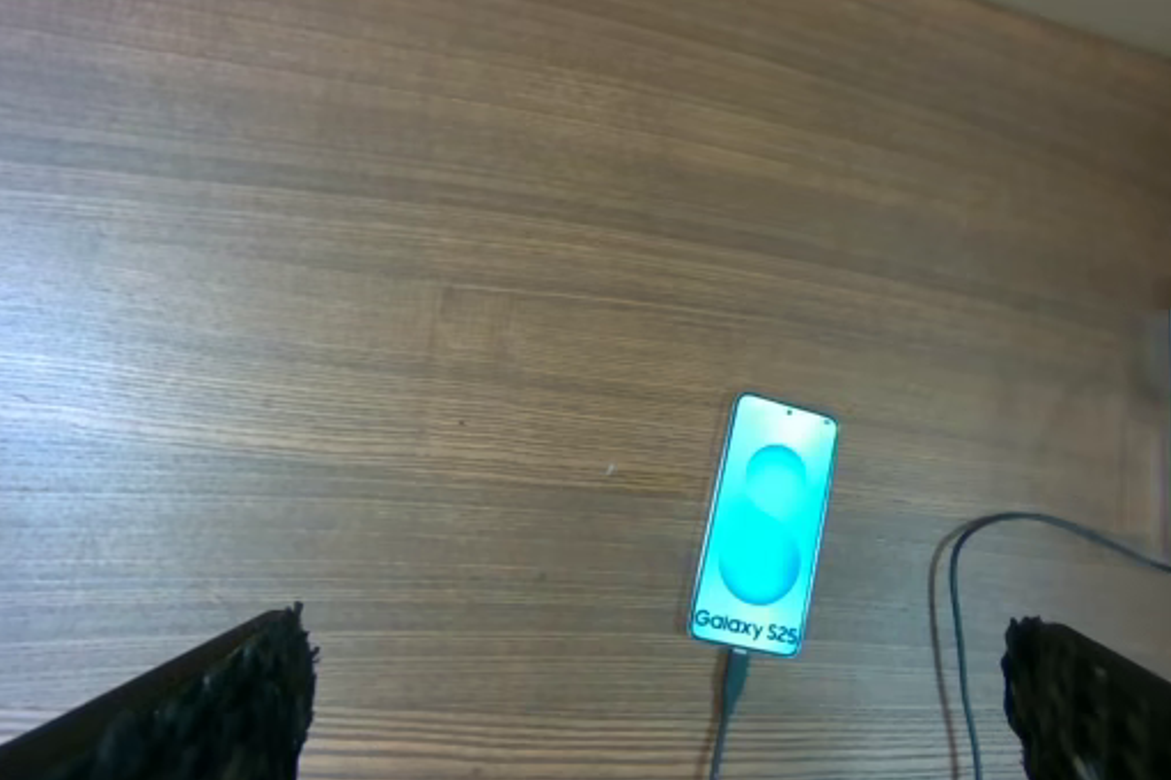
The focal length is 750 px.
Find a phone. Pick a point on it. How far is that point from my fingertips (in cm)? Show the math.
Where the fingertips would meet: pixel (667, 657), depth ≈ 9.5 cm
Phone: pixel (777, 469), depth ≈ 44.7 cm
Ahead = object depth - fingertip depth = 44.7 - 9.5 = 35.2 cm
Right of the fingertips ≈ 6.2 cm
Down from the fingertips ≈ 1.1 cm
Total distance = √(ahead² + right² + down²) = √(35.2² + 6.2² + 1.1²) = 35.8 cm
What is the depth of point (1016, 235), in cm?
53.7
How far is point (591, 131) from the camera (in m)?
0.452
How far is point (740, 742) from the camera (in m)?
0.424
